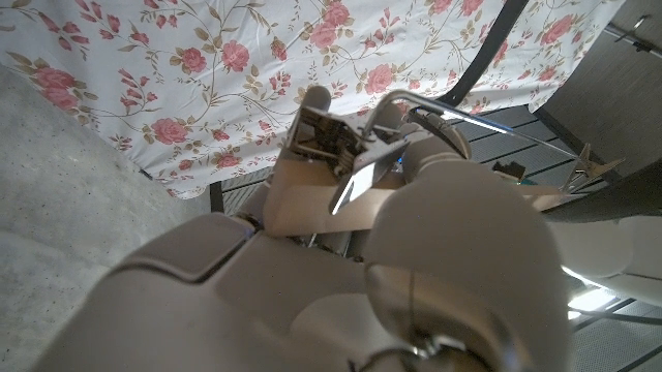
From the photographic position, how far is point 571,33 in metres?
0.76

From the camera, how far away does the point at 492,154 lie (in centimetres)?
176.6

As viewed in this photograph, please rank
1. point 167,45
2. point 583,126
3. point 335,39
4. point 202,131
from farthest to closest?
point 583,126 > point 202,131 > point 335,39 > point 167,45

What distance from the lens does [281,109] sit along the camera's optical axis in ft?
2.15

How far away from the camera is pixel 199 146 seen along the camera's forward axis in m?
0.68

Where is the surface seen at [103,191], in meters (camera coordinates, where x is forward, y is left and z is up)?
(0.721, 0.726, 0.006)

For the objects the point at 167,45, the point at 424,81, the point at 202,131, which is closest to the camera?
the point at 167,45

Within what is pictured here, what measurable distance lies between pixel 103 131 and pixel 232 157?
0.30 metres

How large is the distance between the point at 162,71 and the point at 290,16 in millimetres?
304

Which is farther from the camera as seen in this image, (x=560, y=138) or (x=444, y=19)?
(x=560, y=138)

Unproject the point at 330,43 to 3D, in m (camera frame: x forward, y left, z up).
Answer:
(0.561, 0.012, 0.338)

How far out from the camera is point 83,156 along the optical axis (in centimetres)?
68.2

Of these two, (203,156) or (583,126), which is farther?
(583,126)

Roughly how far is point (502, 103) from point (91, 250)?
1.45 m

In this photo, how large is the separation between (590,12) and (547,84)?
0.24m

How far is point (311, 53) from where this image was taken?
1.858 feet

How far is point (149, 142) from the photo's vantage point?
634mm

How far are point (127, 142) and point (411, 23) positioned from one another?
31.29 inches

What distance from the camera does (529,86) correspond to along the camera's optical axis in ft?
2.94

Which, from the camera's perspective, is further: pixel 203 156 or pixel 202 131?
pixel 203 156

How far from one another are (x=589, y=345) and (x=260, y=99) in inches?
76.98

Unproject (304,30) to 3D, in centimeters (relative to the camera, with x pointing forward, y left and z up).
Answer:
(52.3, 7.0, 34.4)

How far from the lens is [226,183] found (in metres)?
1.65
